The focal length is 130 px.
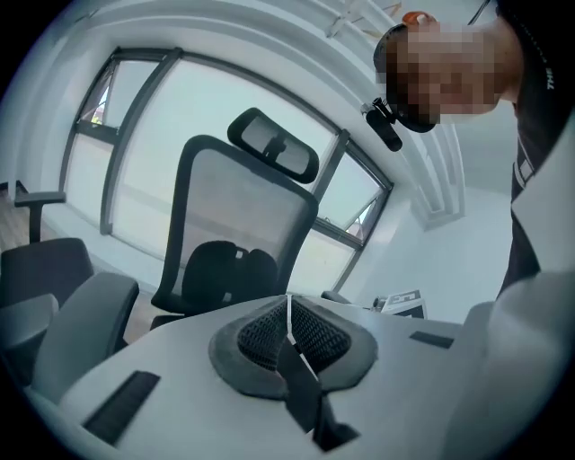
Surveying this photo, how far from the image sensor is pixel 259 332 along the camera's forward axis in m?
0.072

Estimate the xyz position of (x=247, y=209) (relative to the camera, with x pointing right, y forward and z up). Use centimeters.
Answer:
(-13.6, 43.6, 6.6)

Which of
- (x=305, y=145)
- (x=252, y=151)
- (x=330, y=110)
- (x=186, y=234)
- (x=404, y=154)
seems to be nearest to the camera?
(x=186, y=234)

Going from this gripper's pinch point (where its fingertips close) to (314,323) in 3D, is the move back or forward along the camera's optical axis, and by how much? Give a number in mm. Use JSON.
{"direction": "back", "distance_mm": 35}

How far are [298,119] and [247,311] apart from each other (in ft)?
4.472

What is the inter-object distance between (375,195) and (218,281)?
1.885 metres

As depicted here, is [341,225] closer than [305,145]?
No

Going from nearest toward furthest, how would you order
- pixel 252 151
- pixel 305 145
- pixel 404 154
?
pixel 252 151
pixel 305 145
pixel 404 154

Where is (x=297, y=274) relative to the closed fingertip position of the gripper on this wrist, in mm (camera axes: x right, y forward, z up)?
(91, 1287, -423)

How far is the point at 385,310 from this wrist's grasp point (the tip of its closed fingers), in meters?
0.143

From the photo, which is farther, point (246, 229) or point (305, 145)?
point (305, 145)

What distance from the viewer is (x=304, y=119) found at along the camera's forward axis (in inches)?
39.16

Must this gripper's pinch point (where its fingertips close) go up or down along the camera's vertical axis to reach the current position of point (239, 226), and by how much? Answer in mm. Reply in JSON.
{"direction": "up", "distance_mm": 63}

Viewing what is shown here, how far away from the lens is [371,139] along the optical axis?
3.208ft

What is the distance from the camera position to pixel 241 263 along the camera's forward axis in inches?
16.92

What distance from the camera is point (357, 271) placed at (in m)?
1.523

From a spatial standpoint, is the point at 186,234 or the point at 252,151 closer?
the point at 186,234

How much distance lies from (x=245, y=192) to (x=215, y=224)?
0.466 ft

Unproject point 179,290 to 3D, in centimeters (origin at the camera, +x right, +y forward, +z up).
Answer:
(-32.7, 32.1, -18.3)

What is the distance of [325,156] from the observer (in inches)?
44.77

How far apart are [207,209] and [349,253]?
1627 mm

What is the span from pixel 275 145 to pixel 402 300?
577 millimetres

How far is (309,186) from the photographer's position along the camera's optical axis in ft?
3.810

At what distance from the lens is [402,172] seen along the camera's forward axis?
3.706ft

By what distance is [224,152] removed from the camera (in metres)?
0.370

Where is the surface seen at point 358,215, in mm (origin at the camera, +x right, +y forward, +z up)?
(927, 1664, 192)

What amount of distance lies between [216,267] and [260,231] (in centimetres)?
18.9
